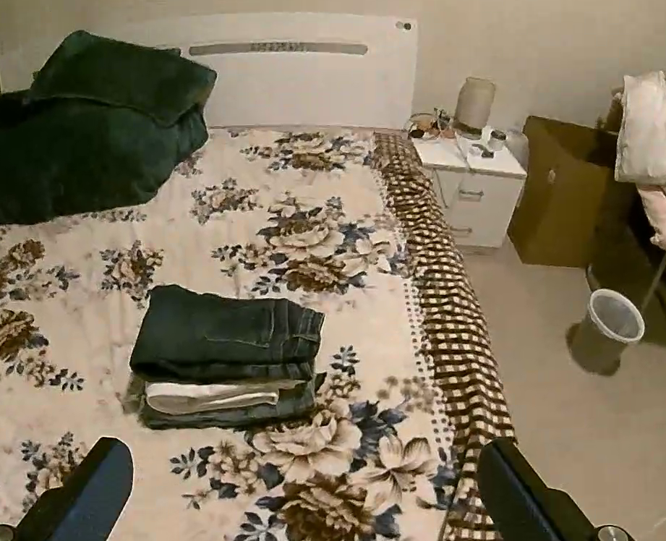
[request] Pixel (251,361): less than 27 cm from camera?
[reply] no
